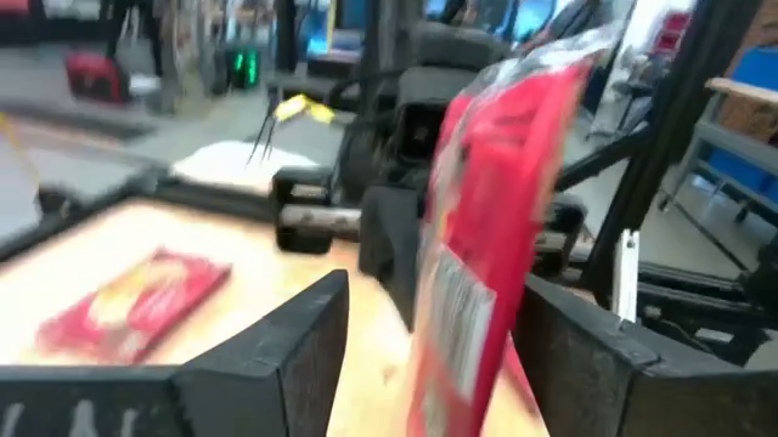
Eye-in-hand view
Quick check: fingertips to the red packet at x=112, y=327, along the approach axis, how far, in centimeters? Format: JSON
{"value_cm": 22.2}
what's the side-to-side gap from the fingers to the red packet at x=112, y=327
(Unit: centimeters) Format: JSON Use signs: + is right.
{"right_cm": -28.1}
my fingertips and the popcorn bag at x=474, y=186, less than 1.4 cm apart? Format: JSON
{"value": false}
